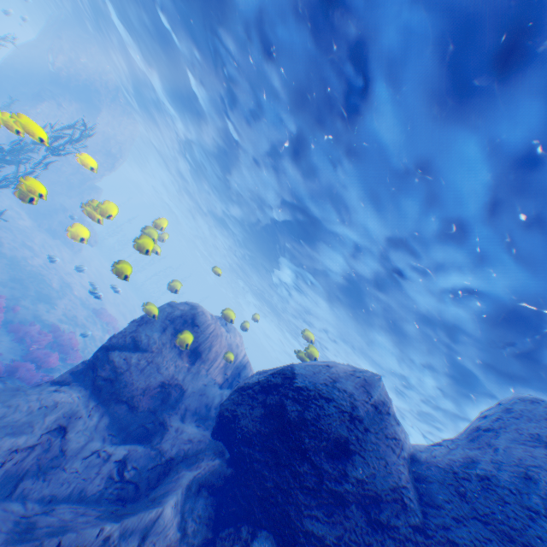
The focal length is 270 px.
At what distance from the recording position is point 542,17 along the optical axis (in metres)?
4.04

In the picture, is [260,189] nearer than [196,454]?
No

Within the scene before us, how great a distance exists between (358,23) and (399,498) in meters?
9.66

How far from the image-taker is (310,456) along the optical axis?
5.29 metres

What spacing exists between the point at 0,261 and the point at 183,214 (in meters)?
27.9

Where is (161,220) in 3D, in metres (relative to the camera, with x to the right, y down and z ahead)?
(-3.78, -1.77, 9.20)

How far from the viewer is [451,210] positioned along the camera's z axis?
7051mm

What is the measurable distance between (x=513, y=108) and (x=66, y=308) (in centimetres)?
2181

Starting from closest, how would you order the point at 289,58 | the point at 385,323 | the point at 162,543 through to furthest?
1. the point at 162,543
2. the point at 289,58
3. the point at 385,323

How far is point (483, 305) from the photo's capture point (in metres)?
8.13

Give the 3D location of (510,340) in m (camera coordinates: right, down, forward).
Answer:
(7.07, 2.00, 8.15)

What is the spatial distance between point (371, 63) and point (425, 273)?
6333mm

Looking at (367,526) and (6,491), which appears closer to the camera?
(367,526)

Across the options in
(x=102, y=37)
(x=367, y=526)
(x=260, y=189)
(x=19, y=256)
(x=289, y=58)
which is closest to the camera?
(x=367, y=526)

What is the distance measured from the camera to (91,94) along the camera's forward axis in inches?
945

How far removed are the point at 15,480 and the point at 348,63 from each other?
1197 centimetres

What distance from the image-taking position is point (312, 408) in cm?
559

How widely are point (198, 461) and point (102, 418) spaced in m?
2.90

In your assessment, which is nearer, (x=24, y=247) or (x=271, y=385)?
(x=271, y=385)

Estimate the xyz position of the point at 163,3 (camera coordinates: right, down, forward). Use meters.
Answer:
(-4.55, -11.18, 11.34)

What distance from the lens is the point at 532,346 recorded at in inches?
302

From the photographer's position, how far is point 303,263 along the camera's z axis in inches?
662

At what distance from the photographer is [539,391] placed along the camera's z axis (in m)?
8.50
